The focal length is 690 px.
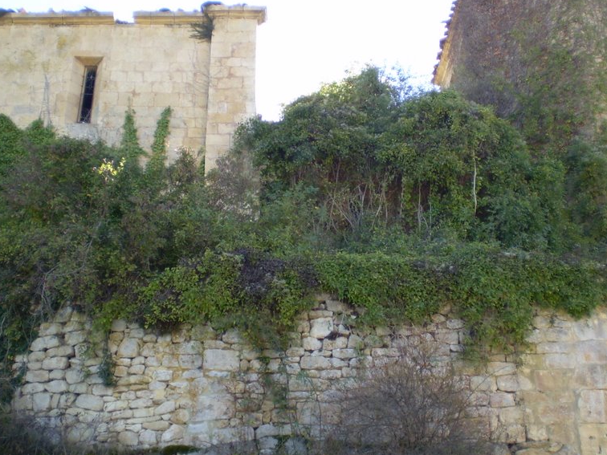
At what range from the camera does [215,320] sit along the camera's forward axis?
865cm

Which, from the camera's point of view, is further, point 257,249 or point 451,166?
point 451,166

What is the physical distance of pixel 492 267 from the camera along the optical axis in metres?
9.03

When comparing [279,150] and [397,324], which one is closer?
[397,324]

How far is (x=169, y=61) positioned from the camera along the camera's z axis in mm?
15314

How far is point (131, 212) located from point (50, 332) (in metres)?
1.90

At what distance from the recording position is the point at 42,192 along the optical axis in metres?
10.9

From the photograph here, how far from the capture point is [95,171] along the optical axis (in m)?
11.1

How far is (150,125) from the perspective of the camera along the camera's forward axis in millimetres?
14745

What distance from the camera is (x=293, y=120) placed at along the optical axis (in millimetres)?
13274

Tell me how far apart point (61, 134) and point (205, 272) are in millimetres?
7126

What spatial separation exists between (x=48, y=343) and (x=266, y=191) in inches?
205

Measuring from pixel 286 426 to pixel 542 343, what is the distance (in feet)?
11.4

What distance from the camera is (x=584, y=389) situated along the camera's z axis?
8.74m

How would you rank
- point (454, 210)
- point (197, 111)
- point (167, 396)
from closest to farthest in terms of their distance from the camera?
1. point (167, 396)
2. point (454, 210)
3. point (197, 111)

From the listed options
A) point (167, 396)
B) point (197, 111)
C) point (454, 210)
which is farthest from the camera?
point (197, 111)

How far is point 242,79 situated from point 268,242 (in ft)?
19.9

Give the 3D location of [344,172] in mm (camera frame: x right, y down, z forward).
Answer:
(795, -1050, 13162)

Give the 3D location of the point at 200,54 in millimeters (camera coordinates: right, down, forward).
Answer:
(-2311, -3870, 15384)

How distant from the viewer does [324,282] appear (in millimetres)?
8877

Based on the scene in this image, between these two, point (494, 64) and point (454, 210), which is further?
point (494, 64)

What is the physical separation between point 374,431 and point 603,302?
3.98m

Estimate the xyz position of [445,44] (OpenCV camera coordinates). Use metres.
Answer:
(3.96, -5.11, 18.97)
